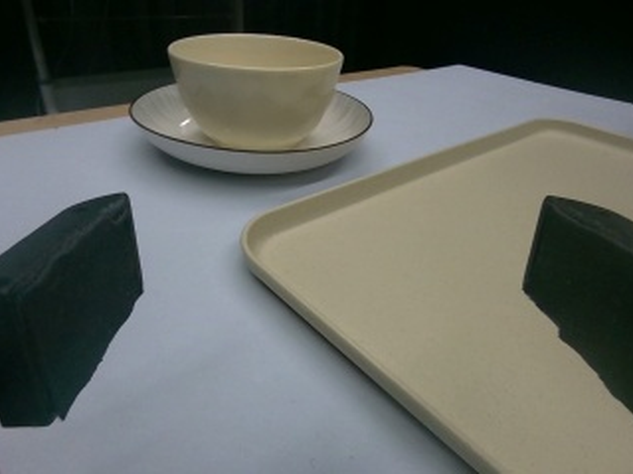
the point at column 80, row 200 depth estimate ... 9.9 in
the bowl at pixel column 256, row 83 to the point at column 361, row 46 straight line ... 52.9 in
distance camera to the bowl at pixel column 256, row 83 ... 10.1 in
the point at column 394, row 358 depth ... 6.5 in
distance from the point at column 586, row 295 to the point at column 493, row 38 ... 42.1 in
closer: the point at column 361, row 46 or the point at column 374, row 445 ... the point at column 374, row 445
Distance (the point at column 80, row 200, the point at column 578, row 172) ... 14.3 in
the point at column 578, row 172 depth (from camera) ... 13.6 in
